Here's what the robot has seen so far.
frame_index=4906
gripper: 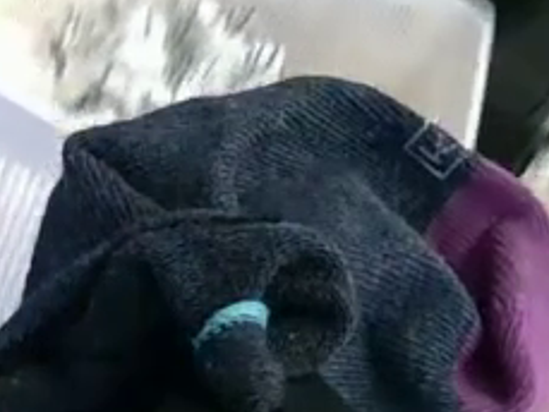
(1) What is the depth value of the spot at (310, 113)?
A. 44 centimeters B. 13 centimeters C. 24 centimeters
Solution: B
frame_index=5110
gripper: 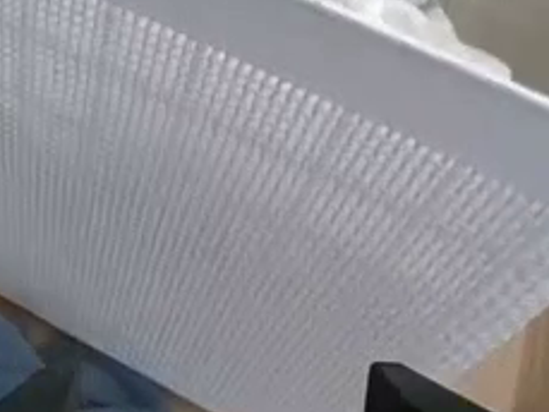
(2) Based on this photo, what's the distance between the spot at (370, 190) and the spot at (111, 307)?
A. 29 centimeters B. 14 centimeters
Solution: B
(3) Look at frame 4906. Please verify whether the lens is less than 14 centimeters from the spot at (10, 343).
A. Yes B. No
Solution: A
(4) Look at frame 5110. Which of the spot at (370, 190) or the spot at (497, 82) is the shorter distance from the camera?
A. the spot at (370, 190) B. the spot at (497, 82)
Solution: B
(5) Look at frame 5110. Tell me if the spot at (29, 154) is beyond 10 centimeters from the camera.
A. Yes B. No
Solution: A
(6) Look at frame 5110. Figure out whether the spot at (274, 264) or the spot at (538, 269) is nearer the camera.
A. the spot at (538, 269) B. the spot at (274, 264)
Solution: A
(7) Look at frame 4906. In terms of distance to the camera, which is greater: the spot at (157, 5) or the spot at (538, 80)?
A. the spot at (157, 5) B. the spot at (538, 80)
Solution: B
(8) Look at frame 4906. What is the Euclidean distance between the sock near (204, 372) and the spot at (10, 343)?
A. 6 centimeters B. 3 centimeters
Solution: B
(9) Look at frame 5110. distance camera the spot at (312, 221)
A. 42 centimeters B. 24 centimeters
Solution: B
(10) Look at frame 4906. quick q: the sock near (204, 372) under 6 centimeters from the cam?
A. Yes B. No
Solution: B
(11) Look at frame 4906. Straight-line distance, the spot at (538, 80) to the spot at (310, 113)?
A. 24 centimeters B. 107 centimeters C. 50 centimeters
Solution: C
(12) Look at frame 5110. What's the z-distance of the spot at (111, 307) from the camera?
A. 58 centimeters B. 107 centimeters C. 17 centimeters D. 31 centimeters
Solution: D
